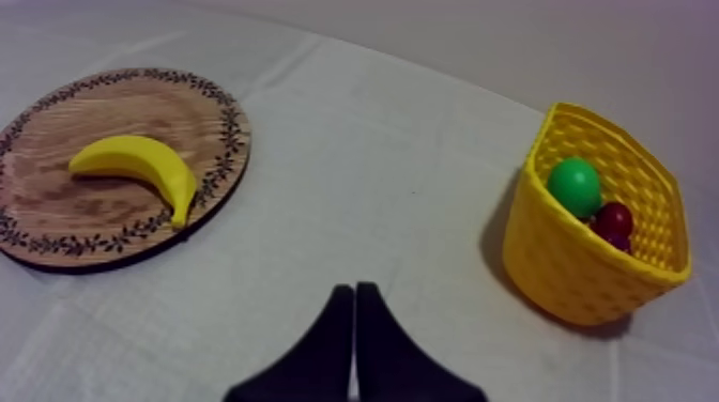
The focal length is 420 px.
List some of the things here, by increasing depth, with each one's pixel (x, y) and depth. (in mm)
round wooden board: [51, 219]; 277 mm
yellow basket: [553, 259]; 294 mm
yellow banana: [151, 160]; 311 mm
dark red ball: [613, 217]; 394 mm
green ball: [574, 182]; 399 mm

